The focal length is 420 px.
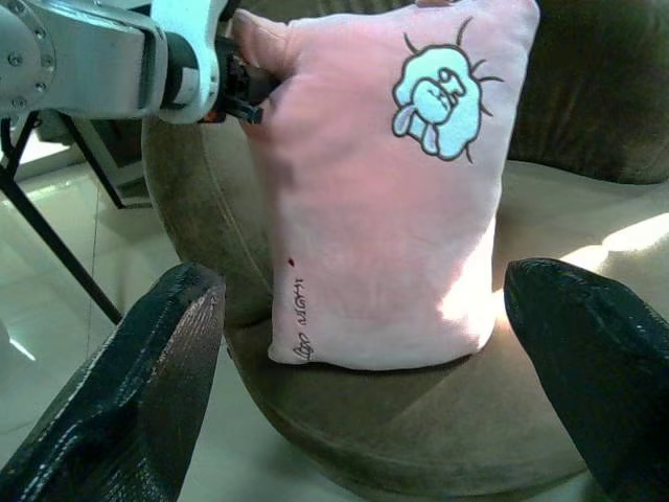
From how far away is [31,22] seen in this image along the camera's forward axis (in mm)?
198

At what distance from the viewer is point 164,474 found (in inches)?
2.65

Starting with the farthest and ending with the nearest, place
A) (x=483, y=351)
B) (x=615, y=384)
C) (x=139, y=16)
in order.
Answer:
(x=483, y=351) → (x=139, y=16) → (x=615, y=384)

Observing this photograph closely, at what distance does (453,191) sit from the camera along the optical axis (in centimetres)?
40.5

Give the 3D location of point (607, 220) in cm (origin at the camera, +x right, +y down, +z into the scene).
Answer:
(41.4, -4.4, 63.9)

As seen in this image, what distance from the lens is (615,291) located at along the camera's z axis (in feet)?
0.250

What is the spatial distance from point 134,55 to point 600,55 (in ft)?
2.288

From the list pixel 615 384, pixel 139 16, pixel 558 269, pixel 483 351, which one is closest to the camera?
pixel 615 384

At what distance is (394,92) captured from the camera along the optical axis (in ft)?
1.215

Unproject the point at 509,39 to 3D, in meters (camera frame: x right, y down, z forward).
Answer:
(0.155, -0.185, 0.372)

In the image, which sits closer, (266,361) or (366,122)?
(366,122)

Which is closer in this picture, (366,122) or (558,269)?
(558,269)

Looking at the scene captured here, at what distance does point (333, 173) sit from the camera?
0.400 metres

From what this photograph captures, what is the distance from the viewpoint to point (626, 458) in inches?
2.62

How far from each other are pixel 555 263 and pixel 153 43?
0.858 ft

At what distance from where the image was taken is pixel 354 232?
1.390 ft

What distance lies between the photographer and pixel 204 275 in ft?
0.281

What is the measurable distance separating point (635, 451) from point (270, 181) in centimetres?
38.8

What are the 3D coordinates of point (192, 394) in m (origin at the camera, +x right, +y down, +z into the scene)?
(-0.026, 0.027, 0.079)

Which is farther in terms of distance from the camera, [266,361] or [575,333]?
[266,361]

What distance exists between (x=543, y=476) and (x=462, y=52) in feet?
1.513

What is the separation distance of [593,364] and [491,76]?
0.364m
